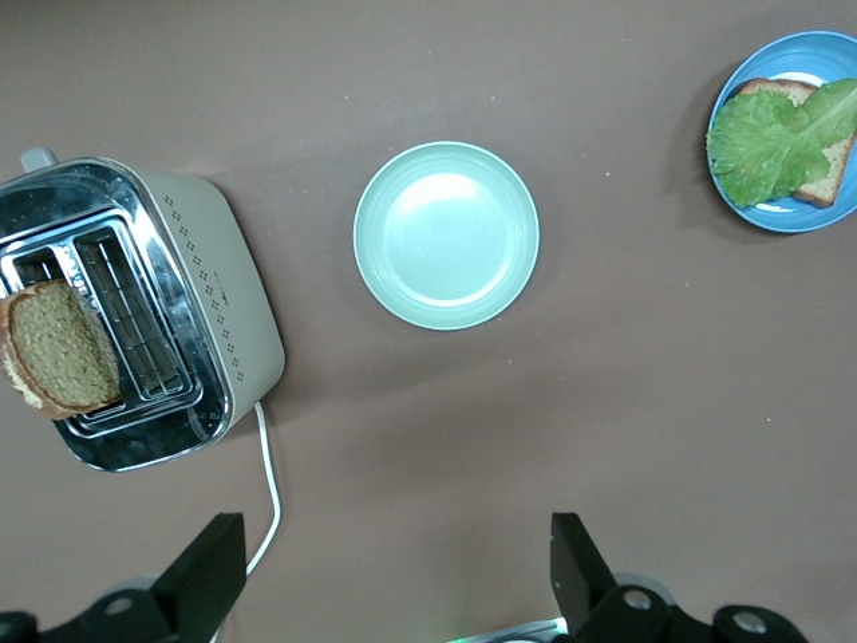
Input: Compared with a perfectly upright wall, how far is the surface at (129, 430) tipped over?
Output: 85 degrees.
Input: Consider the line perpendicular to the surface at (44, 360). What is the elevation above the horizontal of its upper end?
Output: 9 degrees.
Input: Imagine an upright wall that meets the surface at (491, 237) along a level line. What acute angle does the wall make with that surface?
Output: 87 degrees.
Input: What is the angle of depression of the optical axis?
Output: 80 degrees.
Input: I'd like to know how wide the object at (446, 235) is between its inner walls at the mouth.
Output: 185 mm.
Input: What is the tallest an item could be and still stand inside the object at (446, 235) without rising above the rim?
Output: 15 mm.
